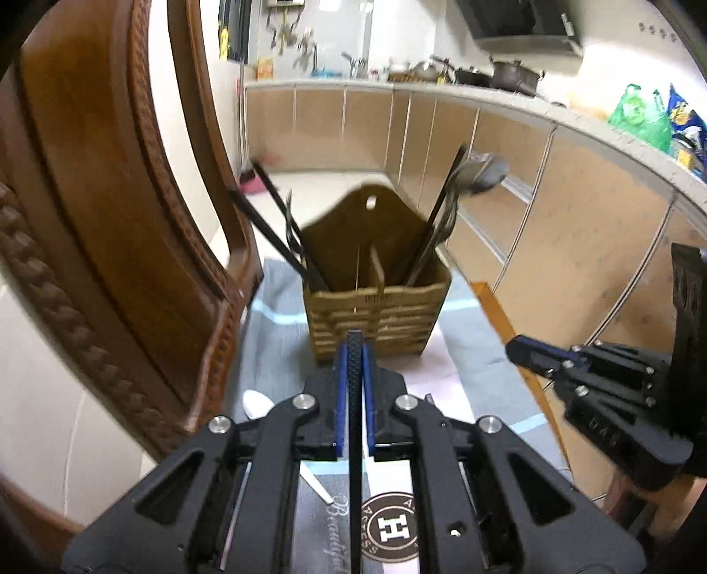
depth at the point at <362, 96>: 173.8 centimeters
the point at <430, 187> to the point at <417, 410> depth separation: 128.0 centimeters
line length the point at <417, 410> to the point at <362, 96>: 220.8 centimeters
